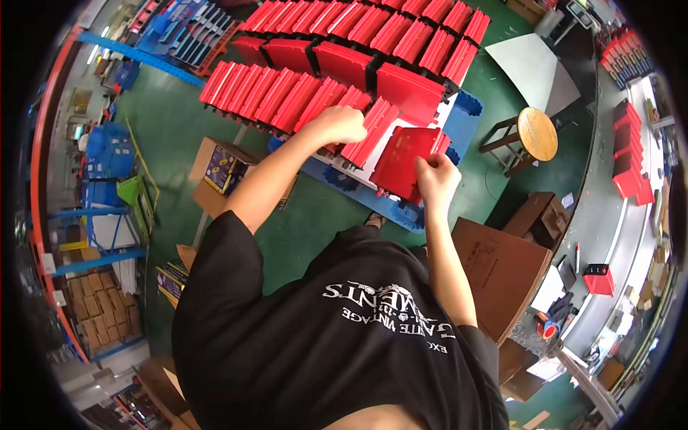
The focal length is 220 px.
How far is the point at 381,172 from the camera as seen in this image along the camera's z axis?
55.8 centimetres

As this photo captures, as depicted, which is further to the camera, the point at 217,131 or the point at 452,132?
the point at 217,131

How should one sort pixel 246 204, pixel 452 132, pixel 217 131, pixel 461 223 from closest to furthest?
pixel 246 204, pixel 452 132, pixel 461 223, pixel 217 131

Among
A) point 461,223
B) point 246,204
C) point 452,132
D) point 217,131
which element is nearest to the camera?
point 246,204

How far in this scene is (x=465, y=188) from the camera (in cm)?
137.3

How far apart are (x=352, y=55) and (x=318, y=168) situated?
3.226ft

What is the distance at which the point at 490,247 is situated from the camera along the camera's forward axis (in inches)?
37.64

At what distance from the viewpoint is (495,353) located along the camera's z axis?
274mm

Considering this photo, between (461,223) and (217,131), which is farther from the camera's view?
(217,131)

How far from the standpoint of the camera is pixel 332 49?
48.3cm

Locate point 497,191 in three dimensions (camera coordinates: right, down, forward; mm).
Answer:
(1044, -170, 1317)

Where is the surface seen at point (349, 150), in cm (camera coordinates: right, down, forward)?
(-0.3, -14.2, 47.2)

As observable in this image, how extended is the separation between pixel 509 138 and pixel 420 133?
992 millimetres

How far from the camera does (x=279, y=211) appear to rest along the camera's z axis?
1605 mm

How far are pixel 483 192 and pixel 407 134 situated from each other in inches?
43.86

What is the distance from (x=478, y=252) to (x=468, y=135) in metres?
0.74

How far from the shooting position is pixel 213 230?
0.908 ft

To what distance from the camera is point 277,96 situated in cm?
51.4

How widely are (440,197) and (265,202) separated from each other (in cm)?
30.8

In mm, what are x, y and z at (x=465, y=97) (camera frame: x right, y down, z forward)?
(764, -790, 1176)

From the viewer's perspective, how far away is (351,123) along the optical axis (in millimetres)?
396

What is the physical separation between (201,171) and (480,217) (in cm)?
191.5

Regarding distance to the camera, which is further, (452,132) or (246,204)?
(452,132)
